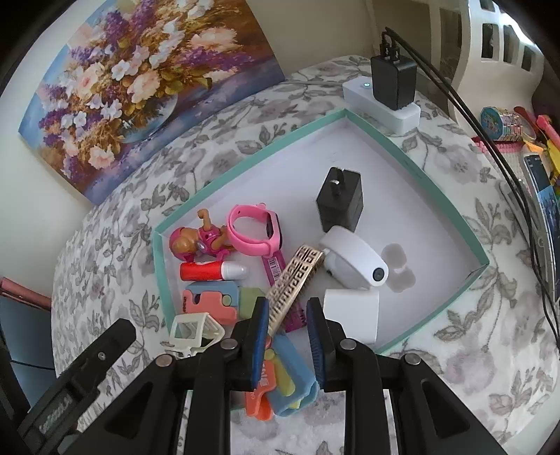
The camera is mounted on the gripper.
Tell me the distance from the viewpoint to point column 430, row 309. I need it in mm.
about 148 mm
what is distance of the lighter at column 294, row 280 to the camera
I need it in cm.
about 17.0 cm
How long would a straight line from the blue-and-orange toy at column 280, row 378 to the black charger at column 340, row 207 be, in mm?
about 132 mm
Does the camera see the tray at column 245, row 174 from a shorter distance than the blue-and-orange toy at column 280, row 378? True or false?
false
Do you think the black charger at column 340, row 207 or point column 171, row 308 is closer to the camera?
the black charger at column 340, row 207
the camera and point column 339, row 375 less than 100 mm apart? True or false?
true
